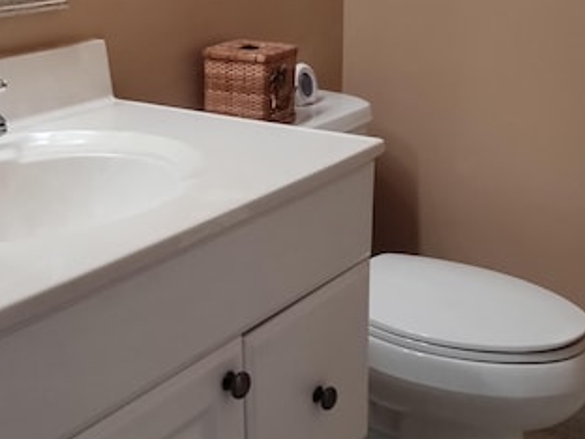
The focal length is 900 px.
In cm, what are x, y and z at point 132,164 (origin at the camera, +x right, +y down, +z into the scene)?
(-21, -7, 117)

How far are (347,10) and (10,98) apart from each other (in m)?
0.95

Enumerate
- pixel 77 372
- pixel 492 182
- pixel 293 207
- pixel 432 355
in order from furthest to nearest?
pixel 492 182, pixel 432 355, pixel 293 207, pixel 77 372

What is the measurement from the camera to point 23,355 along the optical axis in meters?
0.74

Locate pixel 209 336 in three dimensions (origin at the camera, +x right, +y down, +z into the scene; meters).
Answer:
(-0.09, 0.12, 0.95)

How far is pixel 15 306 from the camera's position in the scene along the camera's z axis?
2.31 ft

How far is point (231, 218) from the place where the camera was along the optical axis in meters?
0.92

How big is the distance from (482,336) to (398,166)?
64 centimetres

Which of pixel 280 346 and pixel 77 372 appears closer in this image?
pixel 77 372

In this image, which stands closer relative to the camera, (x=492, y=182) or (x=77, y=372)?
(x=77, y=372)

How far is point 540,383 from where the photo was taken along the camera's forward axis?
1.48 metres

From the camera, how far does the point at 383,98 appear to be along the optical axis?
2024mm

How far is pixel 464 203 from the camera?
200 cm

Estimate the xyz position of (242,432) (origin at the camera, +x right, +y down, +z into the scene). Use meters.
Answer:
(-0.06, 0.25, 1.04)

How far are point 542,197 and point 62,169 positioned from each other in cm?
109

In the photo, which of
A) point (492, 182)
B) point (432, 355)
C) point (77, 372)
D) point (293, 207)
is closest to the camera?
point (77, 372)

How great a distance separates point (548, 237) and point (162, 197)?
1079 mm

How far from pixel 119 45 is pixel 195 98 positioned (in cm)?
22

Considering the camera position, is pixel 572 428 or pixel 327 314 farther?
pixel 572 428

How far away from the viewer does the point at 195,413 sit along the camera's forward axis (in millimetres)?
958

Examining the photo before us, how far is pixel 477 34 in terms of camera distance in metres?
1.87

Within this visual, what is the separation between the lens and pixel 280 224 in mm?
1018

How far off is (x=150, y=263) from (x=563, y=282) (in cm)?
129
